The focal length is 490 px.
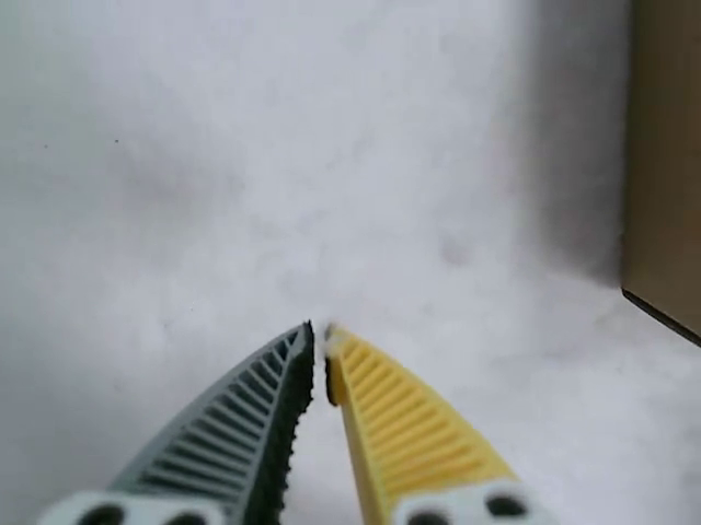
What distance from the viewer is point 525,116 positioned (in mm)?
174

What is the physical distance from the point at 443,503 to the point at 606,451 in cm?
15.9

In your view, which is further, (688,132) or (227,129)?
(227,129)

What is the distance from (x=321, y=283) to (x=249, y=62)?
84mm

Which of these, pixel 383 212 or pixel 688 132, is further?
pixel 383 212

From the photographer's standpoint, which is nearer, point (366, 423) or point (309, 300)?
point (366, 423)

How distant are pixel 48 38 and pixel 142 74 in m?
0.04

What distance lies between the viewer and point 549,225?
0.599ft

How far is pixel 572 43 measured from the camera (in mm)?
168

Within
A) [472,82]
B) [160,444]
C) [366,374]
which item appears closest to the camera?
[160,444]

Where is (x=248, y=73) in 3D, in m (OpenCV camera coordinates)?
(-0.036, -0.067, 0.174)

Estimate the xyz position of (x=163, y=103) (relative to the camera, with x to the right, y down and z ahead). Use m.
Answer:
(-0.067, -0.058, 0.177)

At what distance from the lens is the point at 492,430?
20.2cm

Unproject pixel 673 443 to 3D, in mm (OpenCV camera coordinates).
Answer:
(131, 73, 201)

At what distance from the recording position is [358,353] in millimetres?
122

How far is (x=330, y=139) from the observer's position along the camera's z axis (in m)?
0.18

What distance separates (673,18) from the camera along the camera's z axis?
5.28 inches

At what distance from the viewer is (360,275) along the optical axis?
0.19 metres

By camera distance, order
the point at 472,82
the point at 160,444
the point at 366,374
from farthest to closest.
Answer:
the point at 472,82 > the point at 366,374 > the point at 160,444

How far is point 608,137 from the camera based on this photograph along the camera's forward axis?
0.571 feet

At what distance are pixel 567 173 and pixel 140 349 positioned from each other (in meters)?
0.18

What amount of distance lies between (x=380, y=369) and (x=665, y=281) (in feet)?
0.31

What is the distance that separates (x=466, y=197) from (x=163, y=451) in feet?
0.44
